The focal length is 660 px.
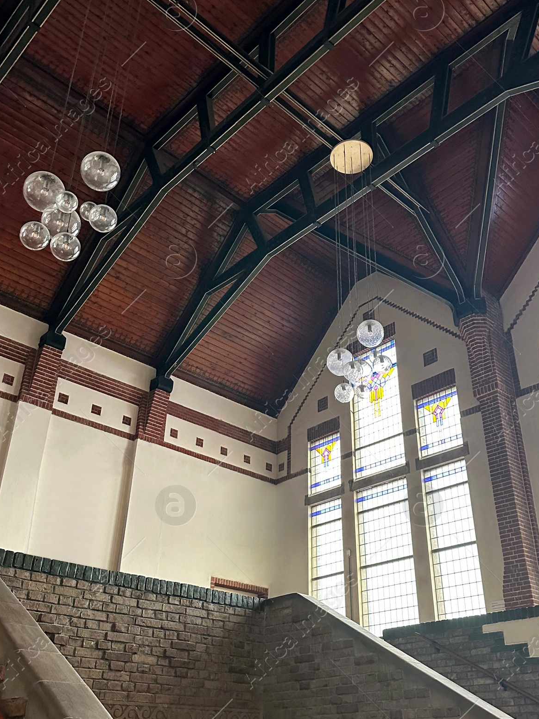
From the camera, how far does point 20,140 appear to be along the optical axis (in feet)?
32.7

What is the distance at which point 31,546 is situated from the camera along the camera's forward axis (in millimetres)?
10236

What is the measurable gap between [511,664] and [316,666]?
2.46m

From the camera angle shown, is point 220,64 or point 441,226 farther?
point 441,226

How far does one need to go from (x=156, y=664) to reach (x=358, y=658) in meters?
2.04

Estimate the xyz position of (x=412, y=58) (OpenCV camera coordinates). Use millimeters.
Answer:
(1957, -4110, 9058)

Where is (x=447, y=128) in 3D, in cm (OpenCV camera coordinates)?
(228, -296, 846)

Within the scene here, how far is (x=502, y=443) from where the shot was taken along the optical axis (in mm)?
9953

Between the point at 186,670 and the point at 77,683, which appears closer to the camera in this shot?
the point at 77,683

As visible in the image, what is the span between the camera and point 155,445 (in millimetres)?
12314

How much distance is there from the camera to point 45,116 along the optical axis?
978 cm

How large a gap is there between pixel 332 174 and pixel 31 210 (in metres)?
4.82

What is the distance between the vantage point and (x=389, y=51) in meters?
8.97

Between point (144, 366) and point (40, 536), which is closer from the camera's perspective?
point (40, 536)

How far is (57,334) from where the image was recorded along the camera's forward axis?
37.8ft

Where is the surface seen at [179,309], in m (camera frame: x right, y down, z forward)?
(-1.70, -0.95, 12.60)

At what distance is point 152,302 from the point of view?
12.4 meters

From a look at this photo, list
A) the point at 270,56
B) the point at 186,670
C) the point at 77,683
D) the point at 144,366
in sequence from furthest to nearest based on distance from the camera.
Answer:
the point at 144,366
the point at 270,56
the point at 186,670
the point at 77,683

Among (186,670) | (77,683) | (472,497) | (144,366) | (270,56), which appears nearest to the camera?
(77,683)

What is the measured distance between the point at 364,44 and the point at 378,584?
8438 millimetres

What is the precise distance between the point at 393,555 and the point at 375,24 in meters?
8.14

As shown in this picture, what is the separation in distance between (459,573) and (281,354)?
6.03 m

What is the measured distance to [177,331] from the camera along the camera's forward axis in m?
12.7
